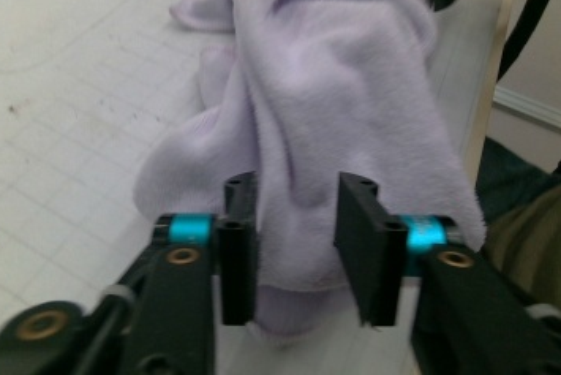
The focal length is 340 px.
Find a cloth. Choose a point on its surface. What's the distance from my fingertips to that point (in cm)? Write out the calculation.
Where the fingertips would meet: pixel (293, 208), depth ≈ 11.4 cm
Cloth: pixel (340, 114), depth ≈ 13.1 cm
Forward = object depth - fingertip depth = 13.1 - 11.4 = 1.7 cm
Right of the fingertips ≈ 2.0 cm
Down from the fingertips ≈ -3.4 cm
Total distance = √(forward² + right² + down²) = √(1.7² + 2.0² + (-3.4)²) = 4.3 cm
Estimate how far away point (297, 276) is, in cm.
11.1
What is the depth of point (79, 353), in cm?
5.3
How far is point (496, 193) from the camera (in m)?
0.32
